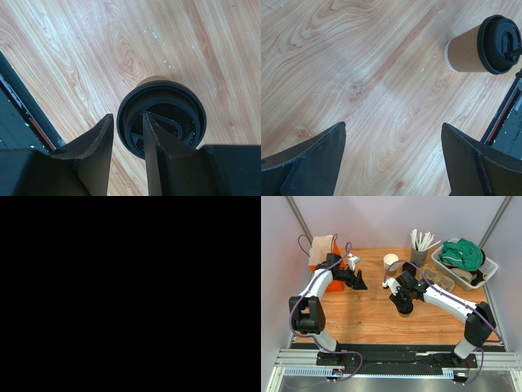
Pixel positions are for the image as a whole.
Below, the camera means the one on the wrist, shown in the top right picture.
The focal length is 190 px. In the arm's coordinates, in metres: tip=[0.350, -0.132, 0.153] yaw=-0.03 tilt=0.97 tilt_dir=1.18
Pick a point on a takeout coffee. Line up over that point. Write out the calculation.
Takeout coffee: pixel (470, 46)
Where the gripper would land: (347, 118)
Offset right in the image ≈ 0.170 m
Offset up in the image ≈ 0.110 m
Image right, in the arm's axes = (cos(yaw), sin(yaw)) = (cos(-0.03), sin(-0.03)) = (1.000, -0.030)
Image up, in the arm's axes = (-sin(yaw), cos(yaw)) = (0.030, 1.000)
Move = offset right · image right + offset up · image up = 0.170 · (1.000, -0.030) + 0.110 · (0.030, 1.000) = (0.173, 0.105) m
New position = tip + move = (0.350, -0.132) + (0.173, 0.105) = (0.523, -0.027) m
Length of the move = √(0.173² + 0.105²) = 0.202 m
Already lined up (within 0.02 m)? 0.202 ≥ 0.02, so no
